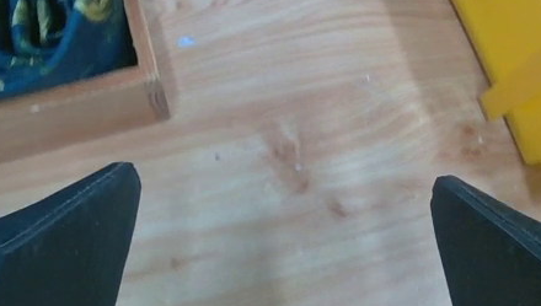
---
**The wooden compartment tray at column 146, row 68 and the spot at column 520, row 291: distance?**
around 16 cm

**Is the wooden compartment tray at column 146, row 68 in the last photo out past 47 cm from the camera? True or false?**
false

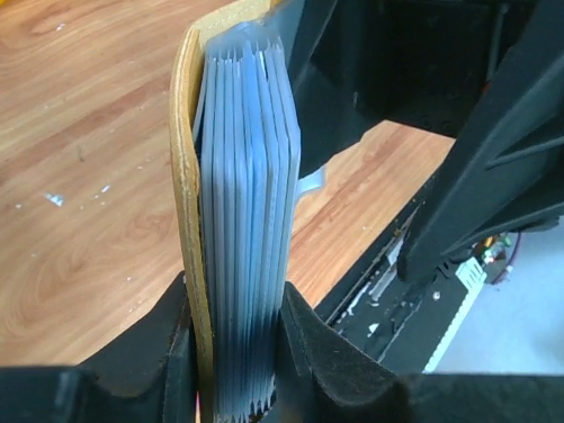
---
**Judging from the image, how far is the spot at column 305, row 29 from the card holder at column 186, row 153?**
around 9 cm

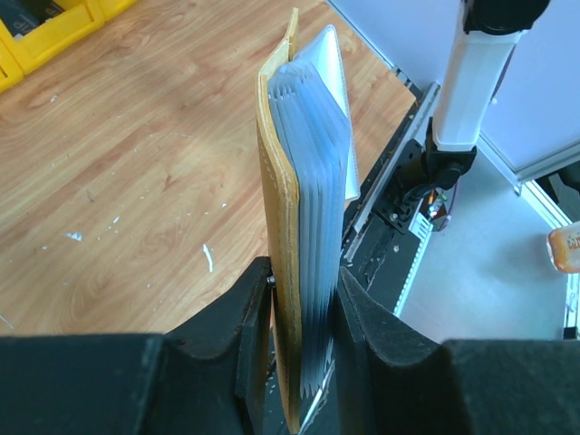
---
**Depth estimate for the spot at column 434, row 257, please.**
around 65 cm

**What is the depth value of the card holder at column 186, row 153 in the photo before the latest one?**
around 9 cm

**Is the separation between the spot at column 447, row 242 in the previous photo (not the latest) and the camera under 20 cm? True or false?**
true

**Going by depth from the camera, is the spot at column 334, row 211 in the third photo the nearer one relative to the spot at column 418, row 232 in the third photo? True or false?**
true

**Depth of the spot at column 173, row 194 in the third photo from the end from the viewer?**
around 24 cm

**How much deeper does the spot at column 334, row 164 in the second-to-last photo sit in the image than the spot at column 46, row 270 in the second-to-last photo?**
around 20 cm

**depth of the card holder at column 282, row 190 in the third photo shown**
around 9 cm

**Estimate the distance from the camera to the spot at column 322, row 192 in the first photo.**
around 25 cm

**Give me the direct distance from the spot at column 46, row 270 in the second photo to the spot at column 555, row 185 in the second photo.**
around 34 cm

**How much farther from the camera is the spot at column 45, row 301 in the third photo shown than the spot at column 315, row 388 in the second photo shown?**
30 cm

